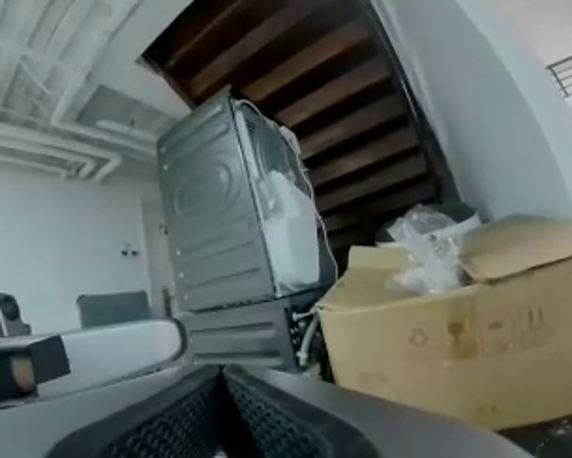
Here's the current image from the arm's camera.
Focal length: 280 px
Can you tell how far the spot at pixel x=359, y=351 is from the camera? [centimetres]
Approx. 50.4 cm.
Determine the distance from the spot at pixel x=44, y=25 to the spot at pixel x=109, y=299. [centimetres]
Approx. 203.3 cm.
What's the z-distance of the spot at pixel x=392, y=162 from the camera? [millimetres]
Approx. 2265 mm.
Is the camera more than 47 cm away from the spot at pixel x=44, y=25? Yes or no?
Yes.
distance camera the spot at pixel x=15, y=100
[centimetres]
Approx. 144.2 cm.
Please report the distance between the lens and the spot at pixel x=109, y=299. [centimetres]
Approx. 196.0 cm.
